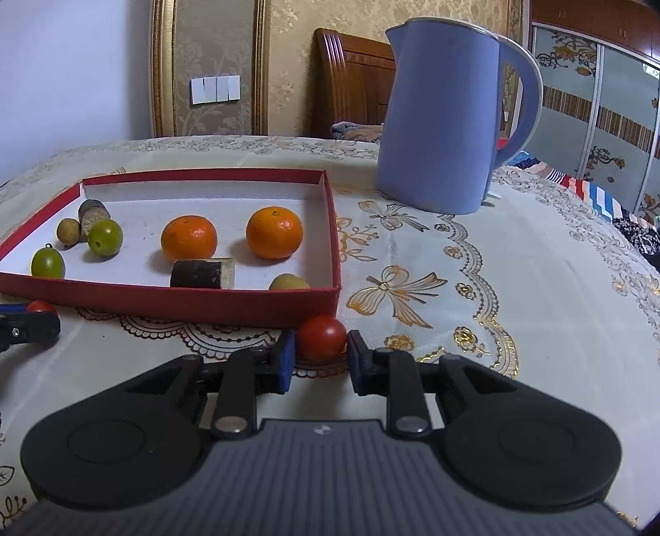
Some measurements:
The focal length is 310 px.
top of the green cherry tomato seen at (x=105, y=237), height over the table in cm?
3.1 centimeters

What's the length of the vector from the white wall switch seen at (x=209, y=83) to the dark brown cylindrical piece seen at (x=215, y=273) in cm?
96.2 centimeters

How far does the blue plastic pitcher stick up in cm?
21.7 centimeters

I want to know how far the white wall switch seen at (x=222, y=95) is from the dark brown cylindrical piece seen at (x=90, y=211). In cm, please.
85.4 centimeters

